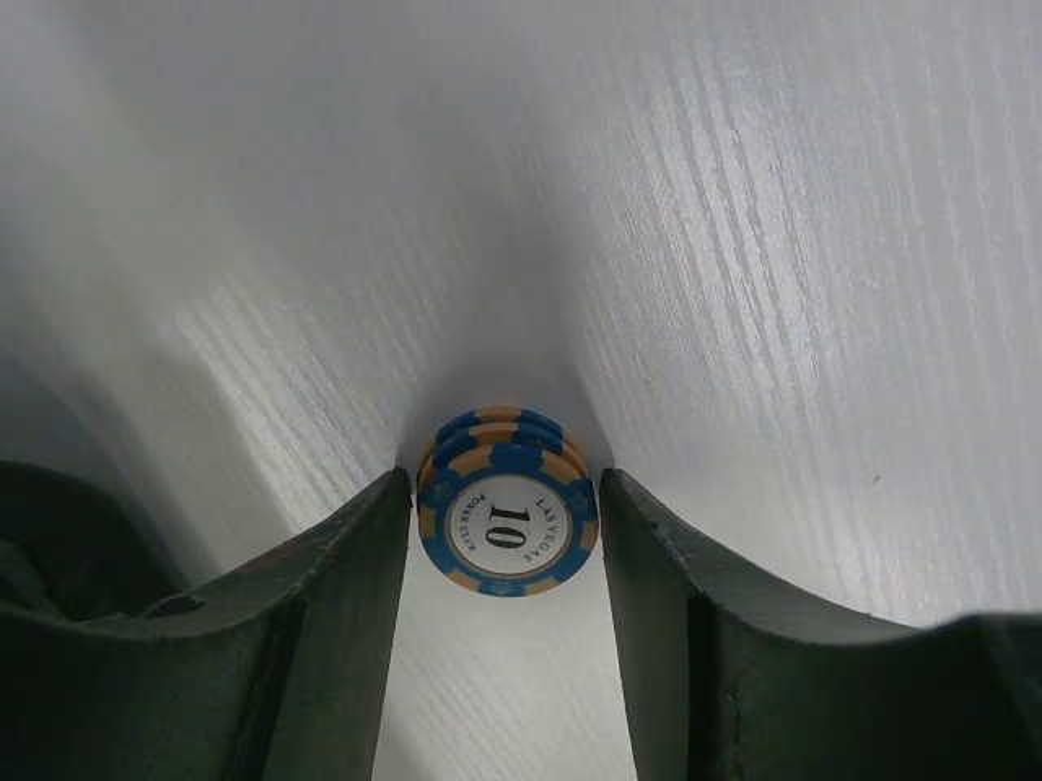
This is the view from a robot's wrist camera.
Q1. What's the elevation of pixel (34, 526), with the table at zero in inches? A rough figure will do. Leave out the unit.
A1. 1

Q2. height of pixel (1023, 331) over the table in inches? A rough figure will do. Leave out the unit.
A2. 0

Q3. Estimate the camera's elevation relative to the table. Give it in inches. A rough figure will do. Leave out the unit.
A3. 5

